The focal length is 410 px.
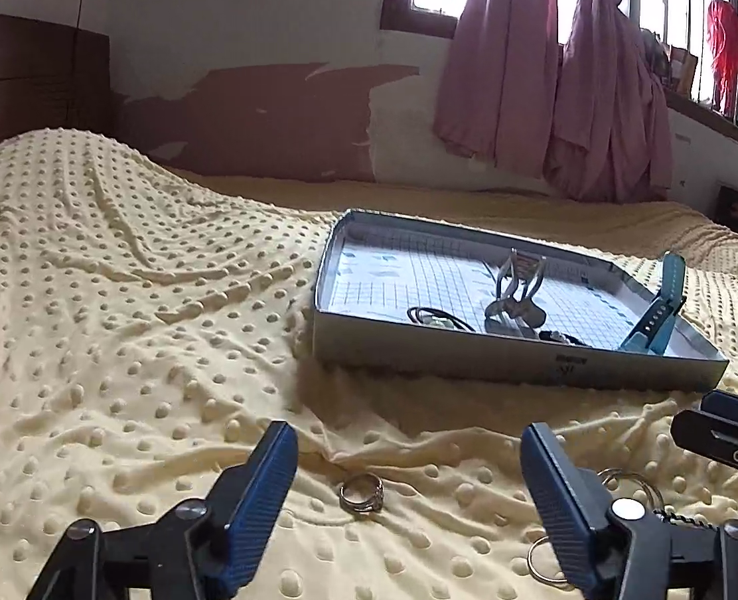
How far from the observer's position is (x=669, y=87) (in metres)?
1.093

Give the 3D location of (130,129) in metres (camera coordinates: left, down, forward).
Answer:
(0.768, -0.548, 1.061)

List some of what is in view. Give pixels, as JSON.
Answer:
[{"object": "shiny metal ring", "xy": [360, 494]}]

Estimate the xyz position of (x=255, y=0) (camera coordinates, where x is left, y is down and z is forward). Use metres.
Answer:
(0.359, -0.891, 0.947)

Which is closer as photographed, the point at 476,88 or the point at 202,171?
the point at 476,88

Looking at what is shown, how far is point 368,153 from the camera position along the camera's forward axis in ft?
3.838

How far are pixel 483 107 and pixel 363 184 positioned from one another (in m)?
0.416

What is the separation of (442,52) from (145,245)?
3.481 feet

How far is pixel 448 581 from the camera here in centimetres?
13.1

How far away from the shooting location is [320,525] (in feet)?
0.487

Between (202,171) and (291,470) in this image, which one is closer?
(291,470)

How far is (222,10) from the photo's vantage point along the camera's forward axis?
946 millimetres

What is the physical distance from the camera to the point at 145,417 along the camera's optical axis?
18.8cm

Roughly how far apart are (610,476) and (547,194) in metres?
1.212

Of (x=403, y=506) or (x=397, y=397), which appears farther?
(x=397, y=397)

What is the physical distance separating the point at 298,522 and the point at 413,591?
0.053 metres

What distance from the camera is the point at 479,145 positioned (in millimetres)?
1091

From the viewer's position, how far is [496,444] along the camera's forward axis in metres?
0.200
